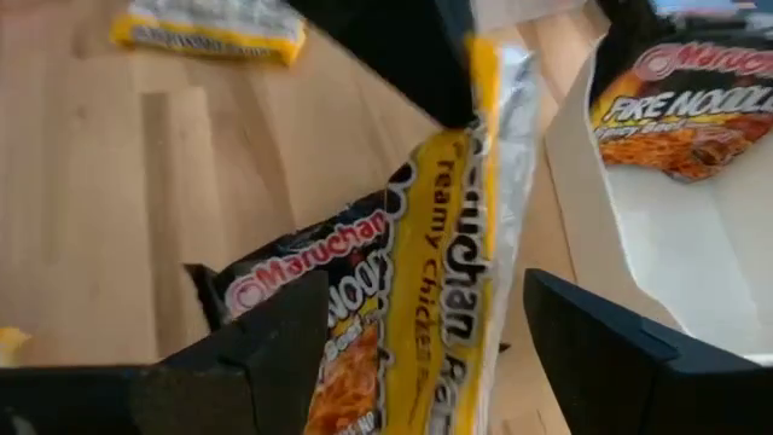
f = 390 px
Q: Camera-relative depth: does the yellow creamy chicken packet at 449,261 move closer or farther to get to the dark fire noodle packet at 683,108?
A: farther
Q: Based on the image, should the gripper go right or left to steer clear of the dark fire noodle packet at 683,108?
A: left
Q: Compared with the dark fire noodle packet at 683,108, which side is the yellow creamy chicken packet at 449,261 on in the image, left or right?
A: left
